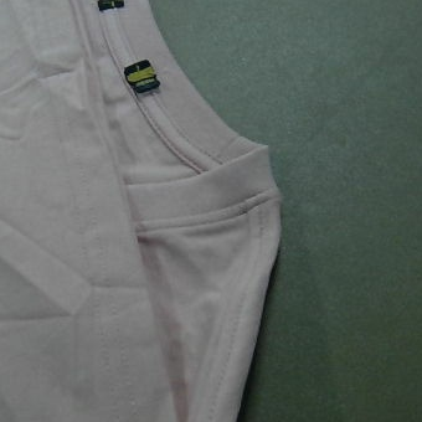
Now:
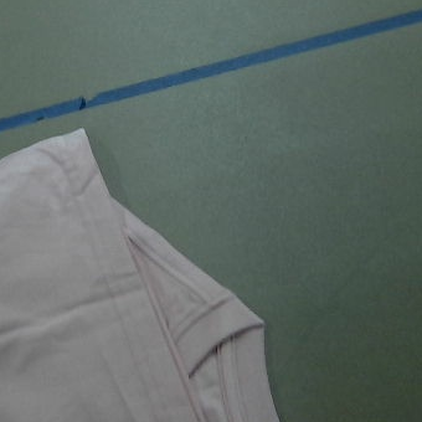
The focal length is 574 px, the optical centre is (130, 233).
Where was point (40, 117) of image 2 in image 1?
out of view
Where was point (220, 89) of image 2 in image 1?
out of view
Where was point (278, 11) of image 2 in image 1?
out of view
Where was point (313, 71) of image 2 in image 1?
out of view
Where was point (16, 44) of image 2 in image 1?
out of view
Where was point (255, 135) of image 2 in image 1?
out of view
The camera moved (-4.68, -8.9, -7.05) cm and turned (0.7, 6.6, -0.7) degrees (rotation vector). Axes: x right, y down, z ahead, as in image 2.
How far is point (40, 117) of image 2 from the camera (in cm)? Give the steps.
Same point in image 1: out of view, so can't triangulate
Depth by eye ≈ 37.9 cm
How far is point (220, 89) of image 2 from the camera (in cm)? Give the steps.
Same point in image 1: out of view, so can't triangulate
Depth by eye ≈ 37.6 cm
